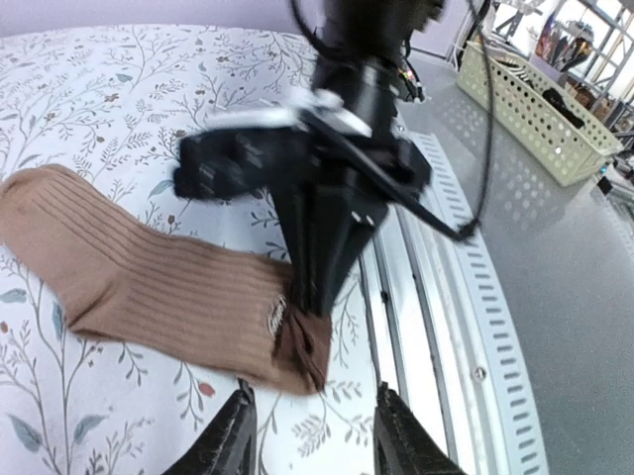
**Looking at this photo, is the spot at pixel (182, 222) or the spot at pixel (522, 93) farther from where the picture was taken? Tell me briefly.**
Farther: the spot at pixel (522, 93)

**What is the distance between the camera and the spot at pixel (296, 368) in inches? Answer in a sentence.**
It's 7.1 inches away.

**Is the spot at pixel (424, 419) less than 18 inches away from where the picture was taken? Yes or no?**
yes

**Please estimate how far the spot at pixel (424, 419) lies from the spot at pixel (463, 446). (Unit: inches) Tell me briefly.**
Around 1.4 inches.

